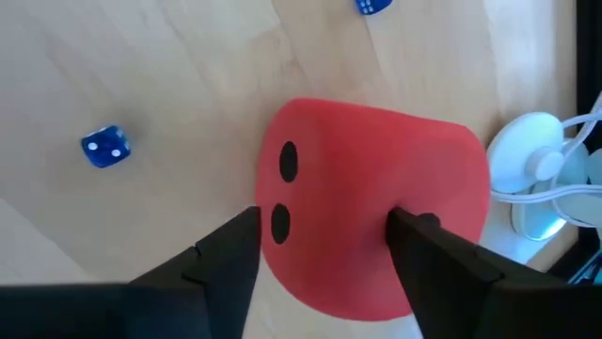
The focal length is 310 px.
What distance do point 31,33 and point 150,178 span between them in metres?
0.066

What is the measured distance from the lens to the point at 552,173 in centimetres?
22.4

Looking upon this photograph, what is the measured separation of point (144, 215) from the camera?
14.1 cm

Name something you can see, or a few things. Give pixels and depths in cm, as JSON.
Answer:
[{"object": "red die", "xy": [376, 226], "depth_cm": 10.0}]

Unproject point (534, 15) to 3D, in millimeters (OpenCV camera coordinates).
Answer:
(171, -110, 219)

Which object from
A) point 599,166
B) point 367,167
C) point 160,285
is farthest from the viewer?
point 599,166

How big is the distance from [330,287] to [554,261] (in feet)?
1.264

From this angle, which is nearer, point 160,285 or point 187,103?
point 160,285

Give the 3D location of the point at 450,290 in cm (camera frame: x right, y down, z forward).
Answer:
(3.5, 2.9, 7.1)

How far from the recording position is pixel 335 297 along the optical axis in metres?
0.104

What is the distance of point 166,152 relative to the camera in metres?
0.137

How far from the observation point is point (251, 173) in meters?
0.159

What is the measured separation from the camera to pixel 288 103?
14.5cm

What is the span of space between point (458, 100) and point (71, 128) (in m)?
0.222

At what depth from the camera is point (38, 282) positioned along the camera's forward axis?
0.424ft

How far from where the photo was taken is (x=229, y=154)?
150mm

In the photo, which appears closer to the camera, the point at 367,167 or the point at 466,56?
the point at 367,167

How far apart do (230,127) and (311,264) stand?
0.077 m
